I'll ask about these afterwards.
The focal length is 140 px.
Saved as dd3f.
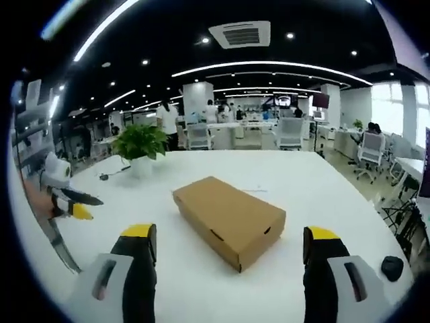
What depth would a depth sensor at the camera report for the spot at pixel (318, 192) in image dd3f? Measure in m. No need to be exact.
About 0.49 m.

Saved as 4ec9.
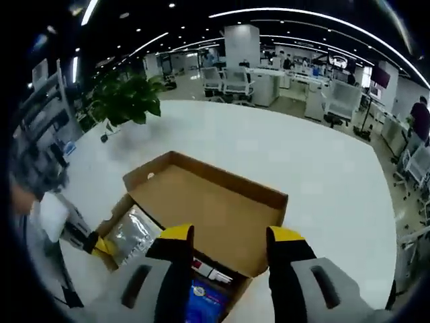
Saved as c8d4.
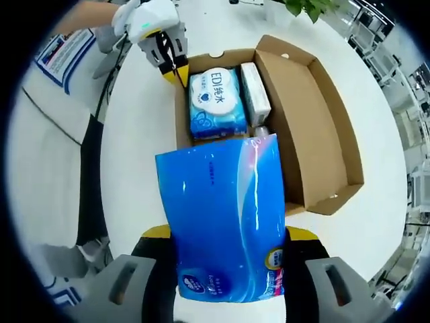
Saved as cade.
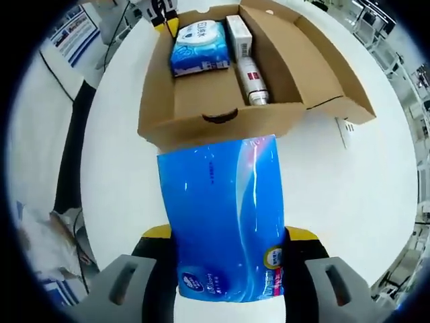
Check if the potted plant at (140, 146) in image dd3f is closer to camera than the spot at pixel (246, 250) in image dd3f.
No.

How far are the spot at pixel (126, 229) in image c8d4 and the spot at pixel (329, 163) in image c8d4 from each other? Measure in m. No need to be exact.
Estimated: 0.44 m.

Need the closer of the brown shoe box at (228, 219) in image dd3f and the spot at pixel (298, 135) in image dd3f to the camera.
the brown shoe box at (228, 219) in image dd3f

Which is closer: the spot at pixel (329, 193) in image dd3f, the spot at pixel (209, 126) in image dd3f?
The spot at pixel (329, 193) in image dd3f is closer to the camera.

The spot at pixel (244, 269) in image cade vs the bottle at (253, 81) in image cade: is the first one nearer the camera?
Yes.

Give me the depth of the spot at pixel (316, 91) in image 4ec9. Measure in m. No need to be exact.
Approximately 1.95 m.

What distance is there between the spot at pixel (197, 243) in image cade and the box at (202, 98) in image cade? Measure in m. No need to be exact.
It comes to 0.20 m.

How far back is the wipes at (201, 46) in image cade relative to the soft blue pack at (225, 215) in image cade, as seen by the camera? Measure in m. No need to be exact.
0.08 m, approximately.

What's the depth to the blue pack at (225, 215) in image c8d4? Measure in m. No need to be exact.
0.08 m.

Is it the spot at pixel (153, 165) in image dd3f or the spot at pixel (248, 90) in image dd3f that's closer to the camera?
Going with the spot at pixel (153, 165) in image dd3f.

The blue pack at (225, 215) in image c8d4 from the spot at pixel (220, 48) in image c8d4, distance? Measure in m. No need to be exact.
Best guess: 0.44 m.

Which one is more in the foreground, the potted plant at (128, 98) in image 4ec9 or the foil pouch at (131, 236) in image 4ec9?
The closer one is the foil pouch.

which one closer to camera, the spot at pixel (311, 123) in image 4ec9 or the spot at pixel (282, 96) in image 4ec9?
The spot at pixel (311, 123) in image 4ec9.

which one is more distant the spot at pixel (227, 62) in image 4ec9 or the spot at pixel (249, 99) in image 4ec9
That would be the spot at pixel (227, 62) in image 4ec9.

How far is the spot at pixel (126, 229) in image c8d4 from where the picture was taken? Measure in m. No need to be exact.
The spot at pixel (126, 229) in image c8d4 sits about 0.25 m away.

